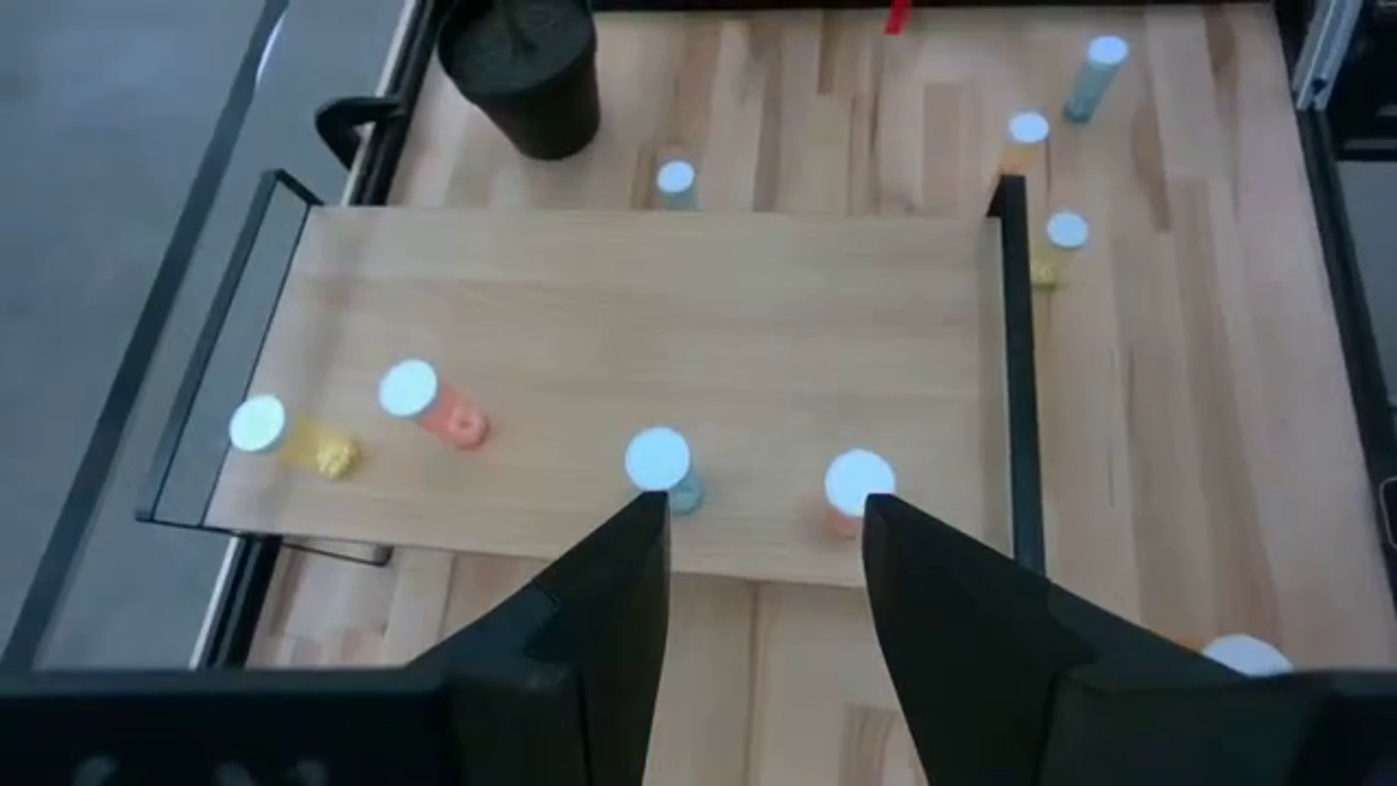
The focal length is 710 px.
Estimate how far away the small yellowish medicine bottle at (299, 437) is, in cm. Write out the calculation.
Actual span ≈ 6.3 cm
Edges: (234, 415), (359, 457)
Apparent span = sqrt((359 - 234)^2 + (457 - 415)^2) = 132 px
Depth = focal length * actual span / apparent span = 710 * 6.3 / 132 = 33.9 cm
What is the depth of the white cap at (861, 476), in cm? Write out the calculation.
Actual span ≈ 2.5 cm
Edges: (831, 501), (882, 460)
Apparent span = sqrt((882 - 831)^2 + (501 - 460)^2) = 65 px
Depth = focal length * actual span / apparent span = 710 * 2.5 / 65 = 27.3 cm
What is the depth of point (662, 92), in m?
0.611
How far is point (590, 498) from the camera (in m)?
0.344
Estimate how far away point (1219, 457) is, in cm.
45.5
